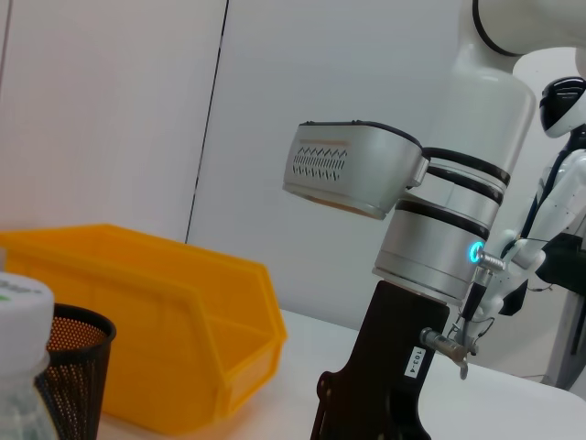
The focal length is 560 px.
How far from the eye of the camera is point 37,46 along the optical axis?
52.8 centimetres

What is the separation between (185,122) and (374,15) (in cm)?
31.2

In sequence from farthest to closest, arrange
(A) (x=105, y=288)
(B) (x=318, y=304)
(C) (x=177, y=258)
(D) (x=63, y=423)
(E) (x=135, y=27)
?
(B) (x=318, y=304) → (E) (x=135, y=27) → (C) (x=177, y=258) → (A) (x=105, y=288) → (D) (x=63, y=423)

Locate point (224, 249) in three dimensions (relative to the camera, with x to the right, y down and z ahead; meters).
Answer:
(-0.099, 0.043, 0.887)

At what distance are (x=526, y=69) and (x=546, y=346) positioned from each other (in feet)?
4.12

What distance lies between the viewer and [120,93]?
2.164 ft

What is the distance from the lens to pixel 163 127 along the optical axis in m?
0.77

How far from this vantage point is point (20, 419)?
14.2 cm

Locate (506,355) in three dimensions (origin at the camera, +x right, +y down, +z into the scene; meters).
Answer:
(1.035, 0.626, 2.655)

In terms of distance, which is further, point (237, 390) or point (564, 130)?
point (564, 130)

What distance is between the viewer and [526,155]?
7.650 feet

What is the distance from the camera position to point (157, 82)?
72.7cm

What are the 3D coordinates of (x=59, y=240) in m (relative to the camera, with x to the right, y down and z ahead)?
(-0.206, 0.016, 0.507)

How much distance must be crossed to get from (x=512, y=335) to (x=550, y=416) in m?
2.19

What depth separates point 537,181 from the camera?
2332 mm

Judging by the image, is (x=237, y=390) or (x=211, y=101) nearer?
(x=237, y=390)

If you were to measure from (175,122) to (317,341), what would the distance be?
363 millimetres

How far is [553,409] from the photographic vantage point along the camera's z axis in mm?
637

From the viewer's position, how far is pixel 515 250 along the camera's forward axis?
1788 mm

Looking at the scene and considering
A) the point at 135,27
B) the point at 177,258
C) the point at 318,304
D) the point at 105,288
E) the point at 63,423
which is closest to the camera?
the point at 63,423

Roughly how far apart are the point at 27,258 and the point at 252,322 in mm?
198

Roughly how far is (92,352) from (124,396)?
0.14 m

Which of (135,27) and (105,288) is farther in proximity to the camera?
(135,27)
